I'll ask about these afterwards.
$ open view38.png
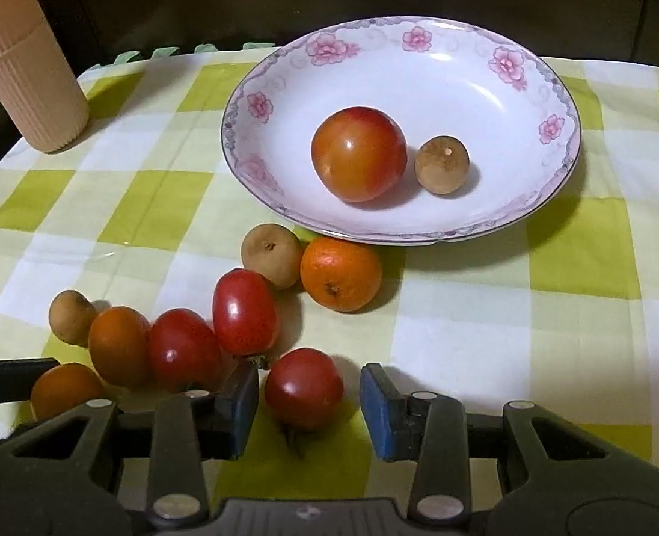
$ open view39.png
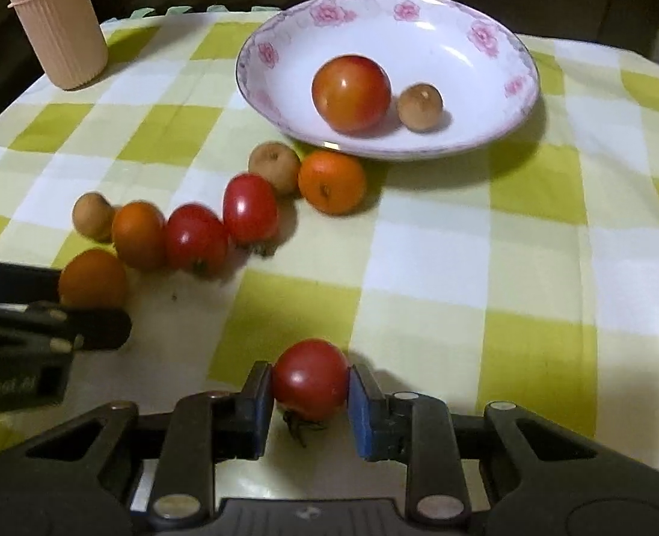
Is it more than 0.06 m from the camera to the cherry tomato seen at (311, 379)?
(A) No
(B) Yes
(B) Yes
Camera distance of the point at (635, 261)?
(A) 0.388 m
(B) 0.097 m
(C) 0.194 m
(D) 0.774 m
(C) 0.194 m
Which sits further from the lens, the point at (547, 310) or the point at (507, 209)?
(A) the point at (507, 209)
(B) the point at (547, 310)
(A) the point at (507, 209)
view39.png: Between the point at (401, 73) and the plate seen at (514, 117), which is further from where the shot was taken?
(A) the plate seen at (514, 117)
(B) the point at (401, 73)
(B) the point at (401, 73)
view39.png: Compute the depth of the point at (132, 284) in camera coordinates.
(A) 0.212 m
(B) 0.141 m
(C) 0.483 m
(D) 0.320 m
(A) 0.212 m
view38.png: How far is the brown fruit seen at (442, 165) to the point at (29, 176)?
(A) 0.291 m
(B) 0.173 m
(A) 0.291 m
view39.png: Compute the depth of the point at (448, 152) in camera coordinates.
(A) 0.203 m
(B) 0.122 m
(A) 0.203 m
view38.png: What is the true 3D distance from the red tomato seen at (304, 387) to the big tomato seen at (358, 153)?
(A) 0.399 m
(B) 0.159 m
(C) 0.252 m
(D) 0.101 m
(D) 0.101 m
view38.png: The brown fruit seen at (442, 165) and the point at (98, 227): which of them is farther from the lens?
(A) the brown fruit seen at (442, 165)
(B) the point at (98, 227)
(B) the point at (98, 227)
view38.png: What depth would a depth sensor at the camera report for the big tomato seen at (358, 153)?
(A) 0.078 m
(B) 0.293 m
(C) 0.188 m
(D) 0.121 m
(C) 0.188 m
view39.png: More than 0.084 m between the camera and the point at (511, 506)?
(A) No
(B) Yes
(A) No
